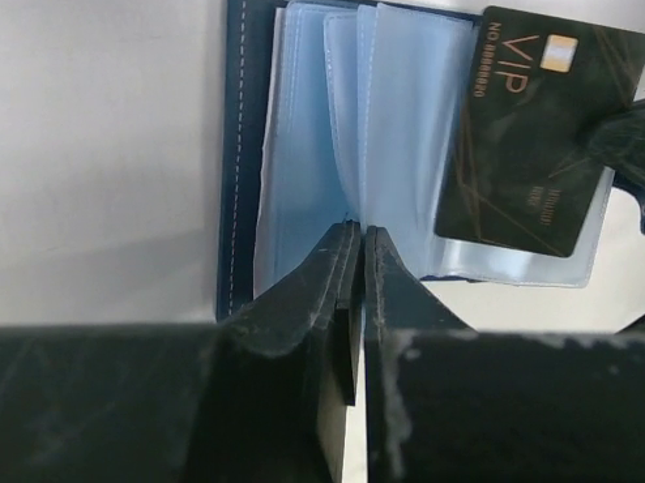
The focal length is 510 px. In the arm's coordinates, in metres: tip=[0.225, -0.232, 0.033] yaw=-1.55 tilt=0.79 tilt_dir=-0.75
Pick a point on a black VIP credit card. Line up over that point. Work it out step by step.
Black VIP credit card: at (549, 76)
Going straight down, the gripper lands at: (343, 215)
Error right in the picture: about 0.069 m
Error up in the picture: about 0.040 m
Picture right, in the arm's axes = (cos(yaw), sin(yaw)) = (cos(-1.55), sin(-1.55)) = (0.021, -1.000)
Picture up, in the arm's axes = (-sin(yaw), cos(yaw)) = (1.000, 0.021)
Move = error right * picture right + error up * picture up = 0.069 * (0.021, -1.000) + 0.040 * (1.000, 0.021) = (0.041, -0.068) m
Target = tip + move = (0.225, -0.232) + (0.041, -0.068) = (0.266, -0.300) m
Distance to move = sqrt(0.041^2 + (-0.068)^2) = 0.079 m
Already lined up (within 0.02 m)? 0.079 >= 0.02, so no
